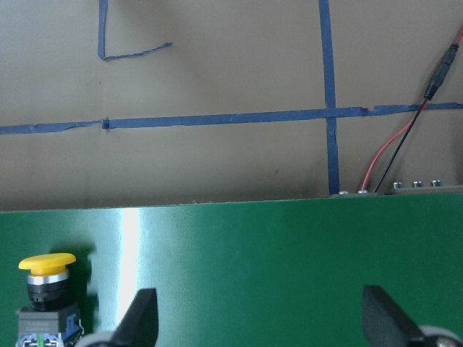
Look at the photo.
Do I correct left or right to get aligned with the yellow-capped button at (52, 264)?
left

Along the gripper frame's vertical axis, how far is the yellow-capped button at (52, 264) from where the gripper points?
1.0 in down

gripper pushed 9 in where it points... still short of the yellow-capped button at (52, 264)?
no

